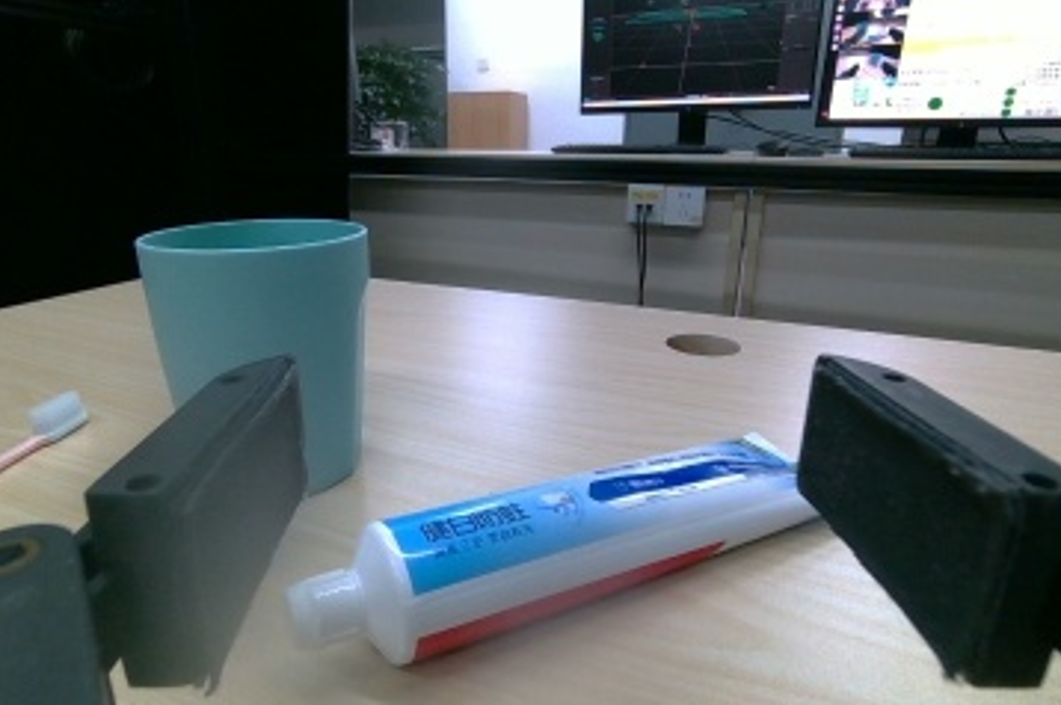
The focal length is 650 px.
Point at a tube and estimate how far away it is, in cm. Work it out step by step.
Location: (469, 567)
Endpoints: (528, 488), (564, 607)
Span in pixels = √((564 − 528)² + (607 − 488)²) = 124 px
Physical span ≈ 3.5 cm
Depth = focal length × physical span ÷ span in pixels = 650 × 3.5 ÷ 124 = 18.3 cm
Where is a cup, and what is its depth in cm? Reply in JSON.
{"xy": [256, 282], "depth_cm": 21.6}
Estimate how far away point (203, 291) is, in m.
0.22
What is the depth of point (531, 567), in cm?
17.7
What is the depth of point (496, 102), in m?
2.59
